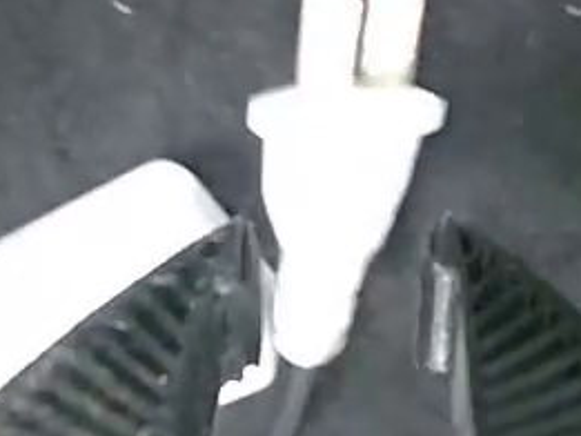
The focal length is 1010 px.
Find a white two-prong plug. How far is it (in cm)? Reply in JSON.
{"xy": [341, 139], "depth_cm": 12.8}
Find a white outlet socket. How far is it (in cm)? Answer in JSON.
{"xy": [45, 283], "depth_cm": 13.8}
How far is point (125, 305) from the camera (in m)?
0.11
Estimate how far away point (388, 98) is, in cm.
12.9
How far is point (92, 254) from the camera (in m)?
0.14
